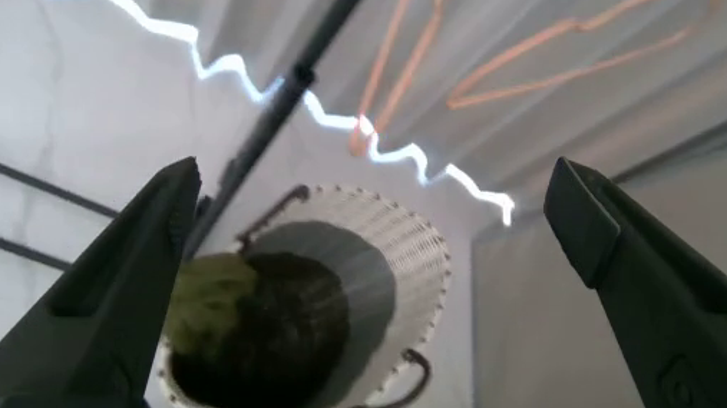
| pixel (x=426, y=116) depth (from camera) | 1.378 m |
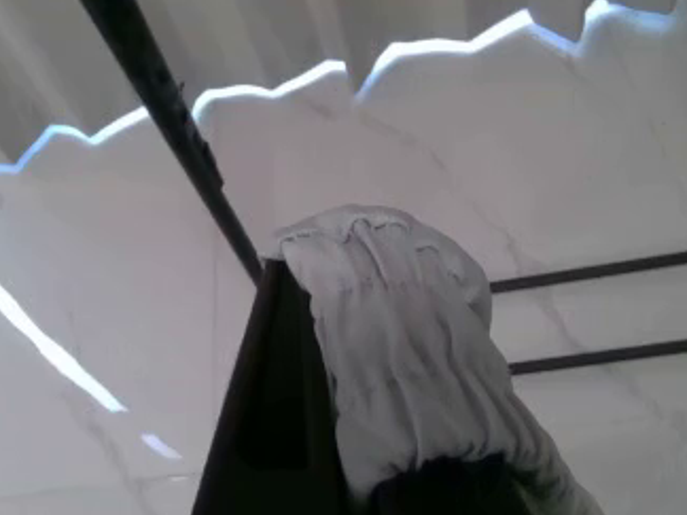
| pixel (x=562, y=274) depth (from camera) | 1.145 m |
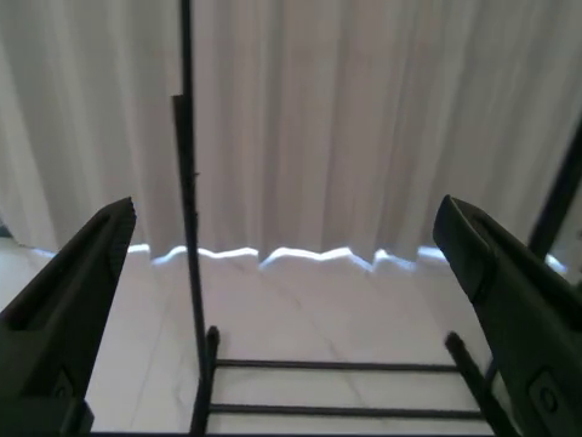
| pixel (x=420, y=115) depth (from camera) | 1.360 m |
